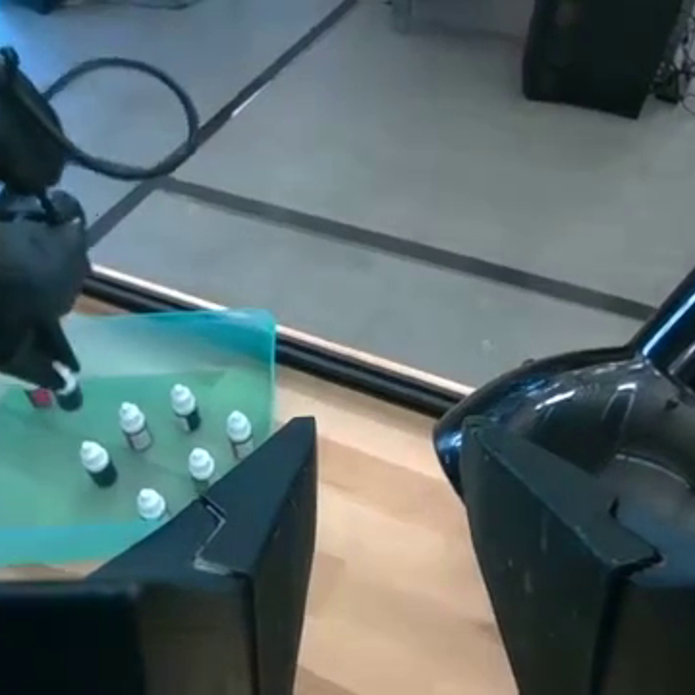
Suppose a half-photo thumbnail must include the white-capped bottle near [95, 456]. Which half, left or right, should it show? left
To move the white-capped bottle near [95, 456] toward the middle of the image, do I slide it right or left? right
